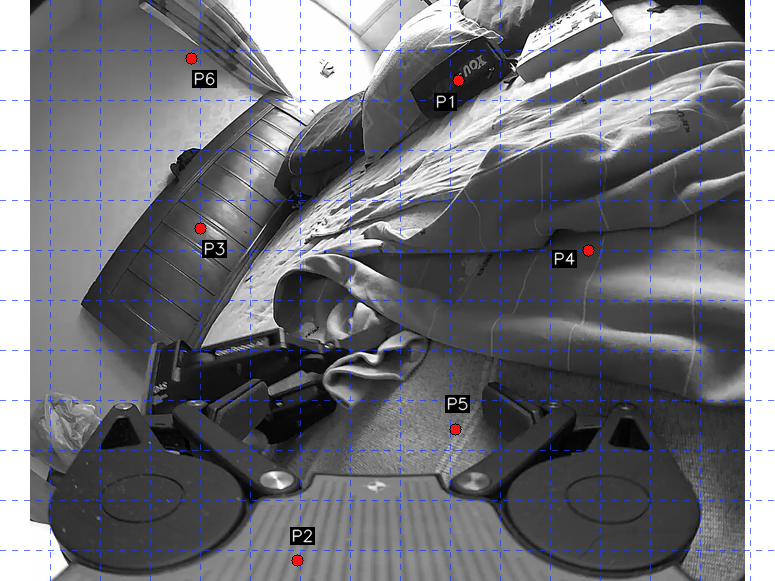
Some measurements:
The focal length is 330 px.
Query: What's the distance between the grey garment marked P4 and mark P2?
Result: As the crow flies, the grey garment marked P4 to mark P2 is 0.164m.
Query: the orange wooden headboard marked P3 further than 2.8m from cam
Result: no
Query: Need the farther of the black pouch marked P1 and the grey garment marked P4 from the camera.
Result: Between the grey garment marked P4 and the black pouch marked P1, the one that lies farther from the camera is the black pouch.
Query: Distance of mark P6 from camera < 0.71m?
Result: no
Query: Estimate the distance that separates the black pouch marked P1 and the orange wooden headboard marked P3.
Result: The orange wooden headboard marked P3 lies at a distance from the black pouch marked P1 of about 1.174m.
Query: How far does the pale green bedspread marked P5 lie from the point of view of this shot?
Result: The depth at the pale green bedspread marked P5 is 0.146m.
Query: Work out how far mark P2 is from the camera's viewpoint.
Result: In camera coordinates, mark P2 has a depth of 0.037m.
